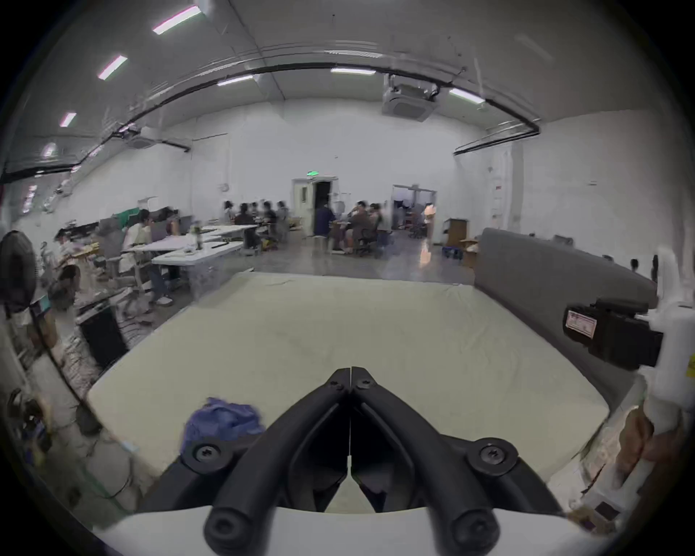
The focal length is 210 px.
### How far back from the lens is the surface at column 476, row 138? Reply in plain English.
Roughly 5.94m from the viewpoint.

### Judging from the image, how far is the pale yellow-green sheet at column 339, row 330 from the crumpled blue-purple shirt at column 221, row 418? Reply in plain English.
About 0.60m, straight-line.

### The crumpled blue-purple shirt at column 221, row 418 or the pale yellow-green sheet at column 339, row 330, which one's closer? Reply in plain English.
The crumpled blue-purple shirt sits closer.

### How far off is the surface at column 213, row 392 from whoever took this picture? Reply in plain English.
Approximately 0.47m.

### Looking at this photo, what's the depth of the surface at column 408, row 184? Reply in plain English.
It's 6.69m away.

